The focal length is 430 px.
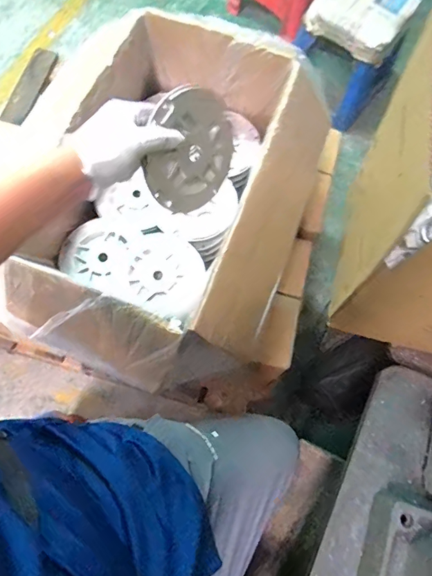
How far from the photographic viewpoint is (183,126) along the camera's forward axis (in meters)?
0.479

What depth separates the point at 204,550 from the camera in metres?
0.524

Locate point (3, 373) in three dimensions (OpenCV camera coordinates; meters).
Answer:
(-0.627, 0.251, 1.239)

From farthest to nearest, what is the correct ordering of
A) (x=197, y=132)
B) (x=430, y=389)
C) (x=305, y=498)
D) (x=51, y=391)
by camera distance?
(x=51, y=391)
(x=305, y=498)
(x=430, y=389)
(x=197, y=132)

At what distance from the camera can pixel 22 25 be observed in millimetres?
1645

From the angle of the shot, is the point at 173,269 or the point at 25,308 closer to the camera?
the point at 25,308

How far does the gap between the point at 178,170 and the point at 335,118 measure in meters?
1.230

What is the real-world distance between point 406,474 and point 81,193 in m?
0.531

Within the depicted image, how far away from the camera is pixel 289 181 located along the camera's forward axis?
64.1 cm

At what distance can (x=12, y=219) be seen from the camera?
39.8 centimetres

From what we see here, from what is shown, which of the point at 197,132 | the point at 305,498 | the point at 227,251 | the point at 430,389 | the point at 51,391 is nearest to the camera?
the point at 197,132

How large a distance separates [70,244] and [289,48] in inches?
17.70

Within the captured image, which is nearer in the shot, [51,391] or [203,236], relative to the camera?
[203,236]

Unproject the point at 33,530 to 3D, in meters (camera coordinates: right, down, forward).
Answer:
(-0.135, 0.179, 0.306)

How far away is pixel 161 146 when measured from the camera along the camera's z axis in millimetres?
440

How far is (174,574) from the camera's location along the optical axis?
466 millimetres

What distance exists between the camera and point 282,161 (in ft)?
2.051

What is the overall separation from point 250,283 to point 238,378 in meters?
0.574

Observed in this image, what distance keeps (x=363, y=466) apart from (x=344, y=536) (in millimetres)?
92

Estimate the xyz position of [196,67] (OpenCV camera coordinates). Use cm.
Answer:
(-3.1, -34.9, 69.7)

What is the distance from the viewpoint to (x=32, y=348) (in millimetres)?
1163

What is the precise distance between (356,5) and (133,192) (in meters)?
1.091

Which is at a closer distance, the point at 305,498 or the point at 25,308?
the point at 25,308
